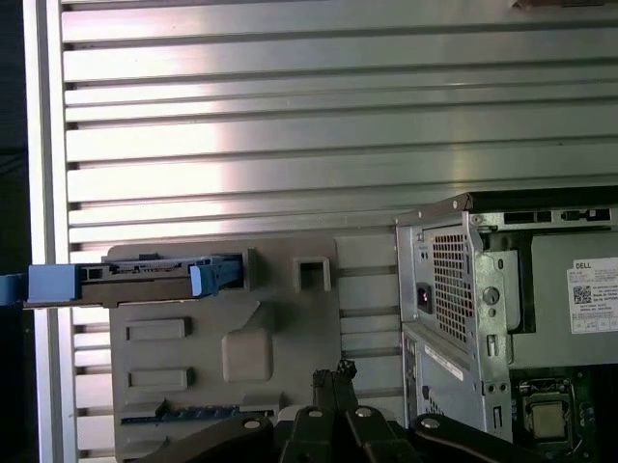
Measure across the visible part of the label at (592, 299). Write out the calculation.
Real span ≈ 4.2 cm
Edge pixels: (592, 259), (592, 333)
Apparent span = 333 - 259 = 74 px
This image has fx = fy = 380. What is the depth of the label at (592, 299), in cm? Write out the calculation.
Distance = focal length * real span / apparent span = 380 * 4.2 / 74 = 21.6 cm
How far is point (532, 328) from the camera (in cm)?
20.5
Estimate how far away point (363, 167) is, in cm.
37.7
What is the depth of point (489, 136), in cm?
38.1
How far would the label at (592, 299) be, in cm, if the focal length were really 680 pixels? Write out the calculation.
Distance = focal length * real span / apparent span = 680 * 4.2 / 74 = 38.6 cm
